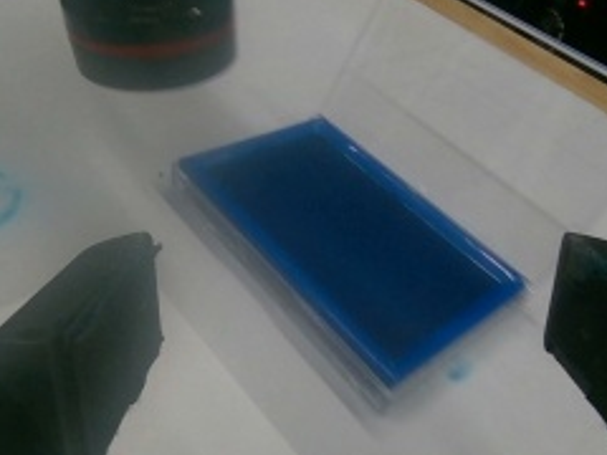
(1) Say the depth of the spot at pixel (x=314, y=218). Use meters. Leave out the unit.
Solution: 0.229
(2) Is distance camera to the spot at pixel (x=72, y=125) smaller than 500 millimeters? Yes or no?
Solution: yes
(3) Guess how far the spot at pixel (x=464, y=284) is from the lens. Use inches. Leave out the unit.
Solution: 8.5
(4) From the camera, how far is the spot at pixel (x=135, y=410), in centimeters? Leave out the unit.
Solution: 17.0
